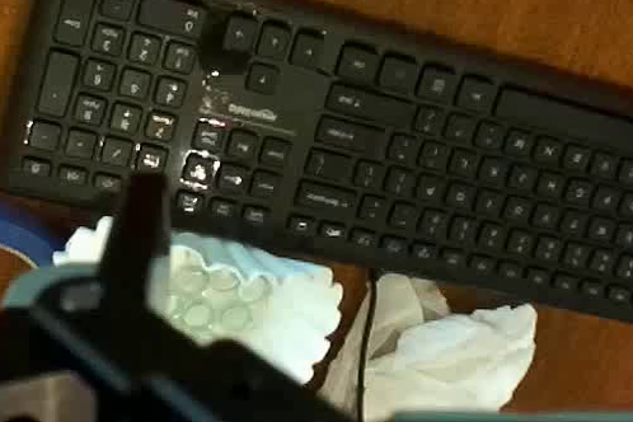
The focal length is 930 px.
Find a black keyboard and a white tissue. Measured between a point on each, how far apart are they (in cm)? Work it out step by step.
Black keyboard: pixel (353, 141), depth ~ 51.3 cm
White tissue: pixel (450, 361), depth ~ 57.4 cm
Gap across the image ~ 15.3 cm
Depth gap = 57.4 - 51.3 = 6.1 cm
Distance = sqrt(gap across the image**2 + depth gap**2) = sqrt(15.3**2 + 6.1**2) = 16.5 cm
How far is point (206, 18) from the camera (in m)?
0.480
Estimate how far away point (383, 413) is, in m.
0.581
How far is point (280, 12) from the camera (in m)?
0.487
